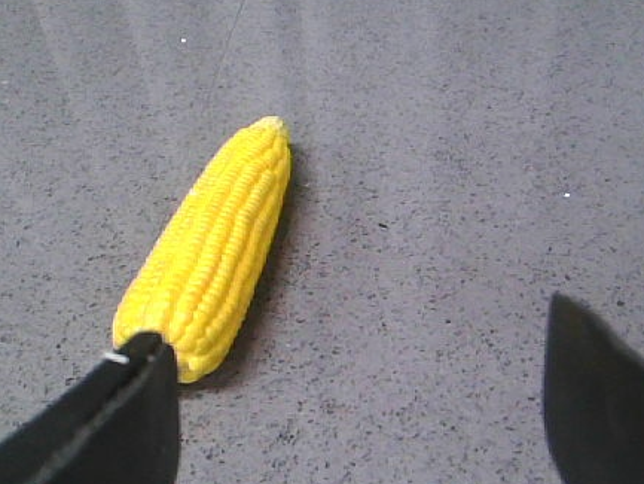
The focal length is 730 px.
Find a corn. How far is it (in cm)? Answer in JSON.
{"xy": [188, 295], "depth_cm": 30.3}
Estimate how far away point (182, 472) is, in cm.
29.0
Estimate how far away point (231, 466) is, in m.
0.291
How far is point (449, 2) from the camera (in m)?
0.614
